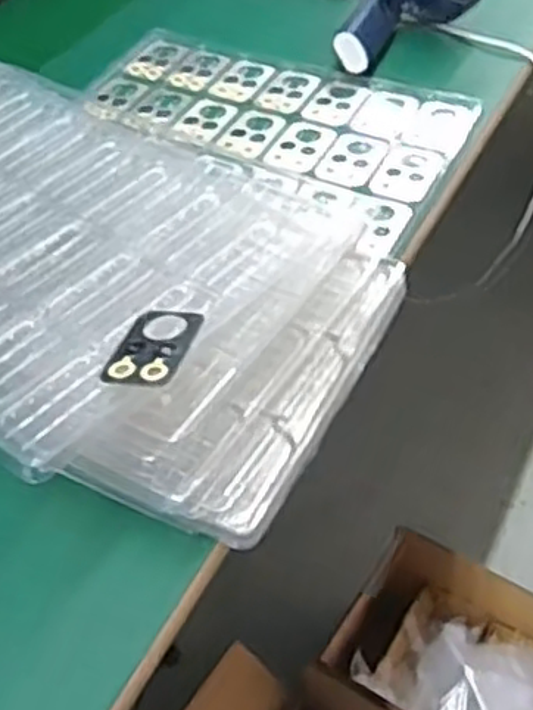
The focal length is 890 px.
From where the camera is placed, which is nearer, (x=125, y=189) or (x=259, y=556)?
(x=125, y=189)

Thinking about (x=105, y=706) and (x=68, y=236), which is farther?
(x=68, y=236)

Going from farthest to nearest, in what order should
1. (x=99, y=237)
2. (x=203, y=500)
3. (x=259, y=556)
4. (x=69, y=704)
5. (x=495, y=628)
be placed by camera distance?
(x=259, y=556), (x=495, y=628), (x=99, y=237), (x=203, y=500), (x=69, y=704)

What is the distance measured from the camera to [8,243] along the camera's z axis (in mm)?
530

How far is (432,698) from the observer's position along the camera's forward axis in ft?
3.342

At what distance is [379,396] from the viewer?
1553 mm

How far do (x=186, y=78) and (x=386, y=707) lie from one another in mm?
651

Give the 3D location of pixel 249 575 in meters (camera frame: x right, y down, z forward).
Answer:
(-0.030, 0.378, 1.528)

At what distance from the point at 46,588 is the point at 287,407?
0.167 metres

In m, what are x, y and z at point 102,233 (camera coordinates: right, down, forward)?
(-0.100, -0.074, 0.537)

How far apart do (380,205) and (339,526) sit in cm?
98.2

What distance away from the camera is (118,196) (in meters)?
0.560

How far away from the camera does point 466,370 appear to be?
61.24 inches

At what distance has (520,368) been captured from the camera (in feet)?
5.045

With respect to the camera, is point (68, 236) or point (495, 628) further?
point (495, 628)

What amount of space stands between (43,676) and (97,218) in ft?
0.890

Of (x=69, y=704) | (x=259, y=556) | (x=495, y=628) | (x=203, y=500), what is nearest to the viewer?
(x=69, y=704)

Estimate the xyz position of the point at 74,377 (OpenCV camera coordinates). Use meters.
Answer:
(-0.099, 0.012, 0.451)

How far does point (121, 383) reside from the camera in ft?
1.441

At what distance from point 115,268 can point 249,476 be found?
14.6 cm

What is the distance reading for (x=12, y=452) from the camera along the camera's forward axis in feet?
1.336

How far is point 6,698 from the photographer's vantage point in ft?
1.321

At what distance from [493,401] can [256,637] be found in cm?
56.4
